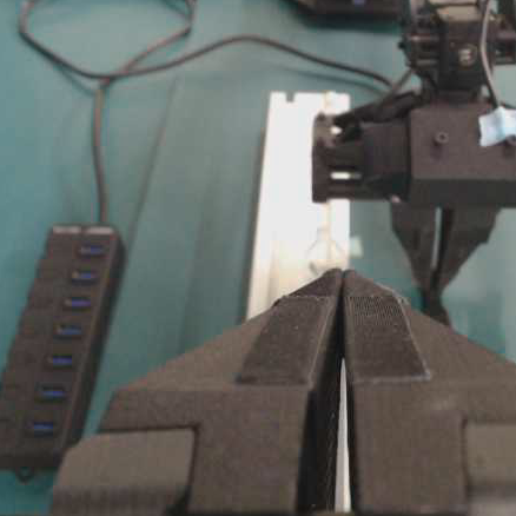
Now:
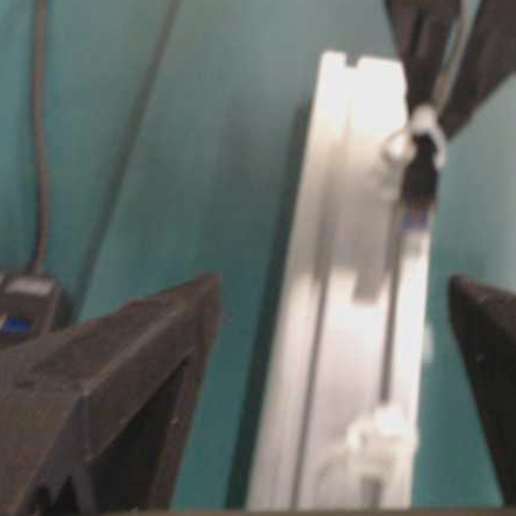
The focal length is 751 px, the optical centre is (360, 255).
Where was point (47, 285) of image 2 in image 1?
[109, 229]
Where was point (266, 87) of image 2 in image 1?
[238, 123]
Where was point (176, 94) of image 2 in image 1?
[179, 132]
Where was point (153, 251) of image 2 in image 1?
[174, 214]
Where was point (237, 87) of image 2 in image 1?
[219, 125]
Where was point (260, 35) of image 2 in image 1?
[231, 97]
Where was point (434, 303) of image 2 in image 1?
[359, 224]
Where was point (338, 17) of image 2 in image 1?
[281, 82]
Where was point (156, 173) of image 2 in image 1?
[171, 174]
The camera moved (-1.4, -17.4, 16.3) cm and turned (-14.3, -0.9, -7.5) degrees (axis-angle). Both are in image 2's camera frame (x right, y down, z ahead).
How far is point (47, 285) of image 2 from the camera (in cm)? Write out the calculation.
In image 1: (109, 229)
Lens distortion: small
With the camera's turn undone = (109, 229) rotated by (14.3, 0.9, 7.5) degrees = (129, 3)
Parallax in y = 3 - 285 = -282 px
Pixels from centre = 3 - 255 = -252 px
Depth = (focal length * move down - pixels from centre * move ahead) / parallax = (751 * (-17.4) - (-252) * 16.3) / (-282) = (-13067.4 - (-4107.6)) / (-282) = -8959.8 / (-282) = 31.8 cm
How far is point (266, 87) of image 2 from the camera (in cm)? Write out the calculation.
In image 1: (238, 123)
Lens distortion: small
With the camera's turn undone = (238, 123) rotated by (14.3, 0.9, 7.5) degrees = (273, -98)
Parallax in y = -98 - 87 = -185 px
Pixels from centre = -98 - 255 = -353 px
Depth = (focal length * move down - pixels from centre * move ahead) / parallax = (751 * (-17.4) - (-353) * 16.3) / (-185) = (-13067.4 - (-5753.9)) / (-185) = -7313.5 / (-185) = 39.5 cm
